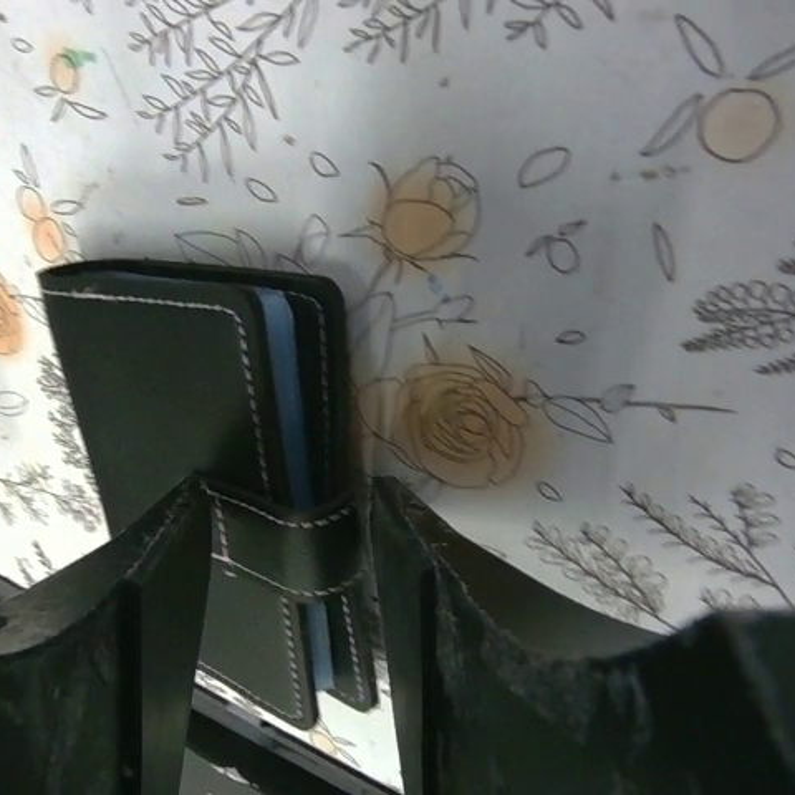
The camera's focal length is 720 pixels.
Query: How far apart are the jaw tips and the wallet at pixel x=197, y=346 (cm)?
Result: 3.6
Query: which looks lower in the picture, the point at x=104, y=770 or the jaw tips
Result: the point at x=104, y=770
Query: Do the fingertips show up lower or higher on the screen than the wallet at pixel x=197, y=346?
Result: lower
